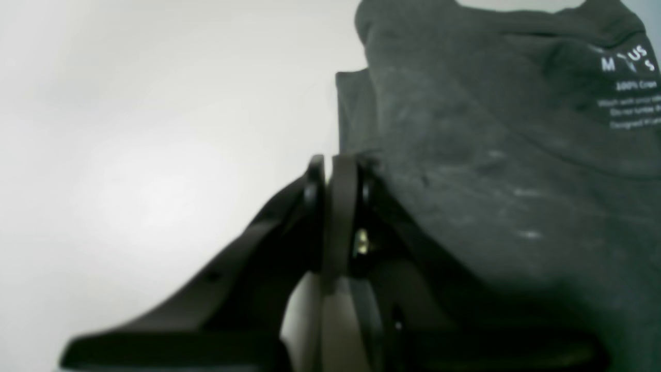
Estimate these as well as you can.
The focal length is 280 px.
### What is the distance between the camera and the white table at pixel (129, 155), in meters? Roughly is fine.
0.16 meters from the camera.

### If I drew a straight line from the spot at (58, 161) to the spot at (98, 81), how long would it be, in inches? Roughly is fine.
That's roughly 2 inches.

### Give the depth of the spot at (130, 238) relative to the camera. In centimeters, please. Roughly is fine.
It's about 15 centimeters away.

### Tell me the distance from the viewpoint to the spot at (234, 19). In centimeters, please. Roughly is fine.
It's 17 centimeters away.

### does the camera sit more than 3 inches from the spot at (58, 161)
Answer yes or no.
yes

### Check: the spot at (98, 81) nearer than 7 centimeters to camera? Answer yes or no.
no

